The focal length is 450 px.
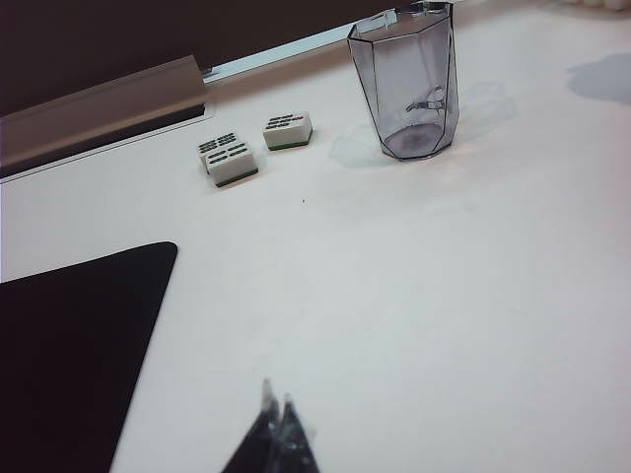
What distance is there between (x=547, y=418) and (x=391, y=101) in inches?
9.49

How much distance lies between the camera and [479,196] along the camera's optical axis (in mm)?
316

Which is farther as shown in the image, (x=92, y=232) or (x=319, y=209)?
(x=92, y=232)

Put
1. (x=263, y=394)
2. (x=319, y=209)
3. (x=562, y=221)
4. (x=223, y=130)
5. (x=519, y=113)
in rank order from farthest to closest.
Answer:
1. (x=223, y=130)
2. (x=519, y=113)
3. (x=319, y=209)
4. (x=562, y=221)
5. (x=263, y=394)

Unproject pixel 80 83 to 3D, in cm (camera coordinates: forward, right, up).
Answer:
(67.4, -36.0, 22.7)

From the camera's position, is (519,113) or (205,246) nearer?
(205,246)

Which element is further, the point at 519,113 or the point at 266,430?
the point at 519,113

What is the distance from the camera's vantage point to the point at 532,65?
0.454 metres

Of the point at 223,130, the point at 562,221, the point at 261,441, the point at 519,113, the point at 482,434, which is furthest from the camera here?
the point at 223,130

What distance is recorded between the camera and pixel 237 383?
9.72 inches

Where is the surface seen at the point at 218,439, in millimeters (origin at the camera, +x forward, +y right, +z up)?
(223, -51, -102)

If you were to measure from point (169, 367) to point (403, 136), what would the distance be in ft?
0.803

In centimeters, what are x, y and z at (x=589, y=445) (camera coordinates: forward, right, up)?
(17.8, 10.6, -8.4)

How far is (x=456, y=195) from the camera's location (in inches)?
12.74

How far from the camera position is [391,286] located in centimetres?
27.2

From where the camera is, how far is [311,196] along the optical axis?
37.5 centimetres

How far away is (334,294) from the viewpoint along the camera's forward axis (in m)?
0.280

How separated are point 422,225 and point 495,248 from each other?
0.172 feet

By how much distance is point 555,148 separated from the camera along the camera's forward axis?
0.336 meters

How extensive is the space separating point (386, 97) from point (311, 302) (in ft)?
0.558

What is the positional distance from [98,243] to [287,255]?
0.200 meters

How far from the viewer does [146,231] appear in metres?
0.406

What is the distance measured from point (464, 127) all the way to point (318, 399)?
27.6 cm
